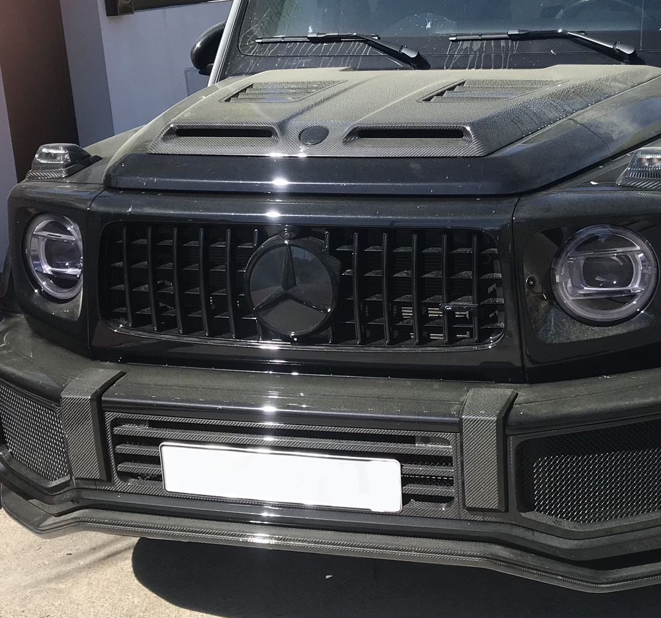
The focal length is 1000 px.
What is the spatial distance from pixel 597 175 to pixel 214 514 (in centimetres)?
121

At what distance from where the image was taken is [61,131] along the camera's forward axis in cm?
775

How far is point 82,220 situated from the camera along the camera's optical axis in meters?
2.51

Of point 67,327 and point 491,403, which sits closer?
point 491,403

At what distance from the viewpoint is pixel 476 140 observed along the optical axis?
2.35 meters

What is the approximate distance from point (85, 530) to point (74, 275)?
2.11 feet

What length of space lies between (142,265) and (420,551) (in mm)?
958

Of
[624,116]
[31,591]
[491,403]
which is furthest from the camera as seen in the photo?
[31,591]

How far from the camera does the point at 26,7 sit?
732cm

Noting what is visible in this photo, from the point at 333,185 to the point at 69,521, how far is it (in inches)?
42.6

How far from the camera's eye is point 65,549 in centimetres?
333

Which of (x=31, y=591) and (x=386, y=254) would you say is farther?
(x=31, y=591)

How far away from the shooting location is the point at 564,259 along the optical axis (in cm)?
218

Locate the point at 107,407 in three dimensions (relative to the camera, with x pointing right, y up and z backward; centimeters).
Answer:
(-53, -23, -242)

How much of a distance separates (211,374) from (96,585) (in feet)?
3.29

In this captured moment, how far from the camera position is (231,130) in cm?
263

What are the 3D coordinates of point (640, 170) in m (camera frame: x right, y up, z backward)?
(0.70, 0.31, -2.22)

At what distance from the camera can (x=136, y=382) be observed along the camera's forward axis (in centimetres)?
244

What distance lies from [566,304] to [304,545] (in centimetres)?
83

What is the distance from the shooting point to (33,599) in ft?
9.94

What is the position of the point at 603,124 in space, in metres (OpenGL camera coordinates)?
(0.70, 0.47, -2.53)

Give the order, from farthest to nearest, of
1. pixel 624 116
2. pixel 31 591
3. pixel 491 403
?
1. pixel 31 591
2. pixel 624 116
3. pixel 491 403
